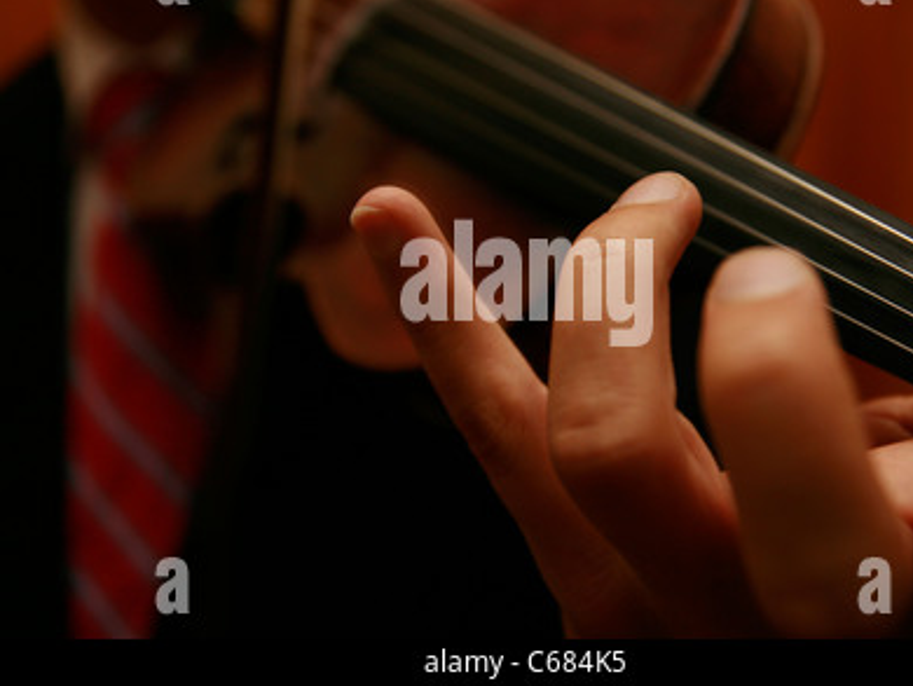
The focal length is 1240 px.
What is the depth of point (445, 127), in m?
0.53
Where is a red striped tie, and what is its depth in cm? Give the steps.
Location: (125, 389)
Edges: (125, 76), (129, 633)
Span in the image = √((129 − 125)² + (633 − 76)²) = 557 px
Actual span ≈ 30.0 cm
Depth = focal length × actual span ÷ span in the image = 1240 × 30.0 ÷ 557 = 66.8 cm
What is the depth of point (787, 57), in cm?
46.7
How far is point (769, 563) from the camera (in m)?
0.33
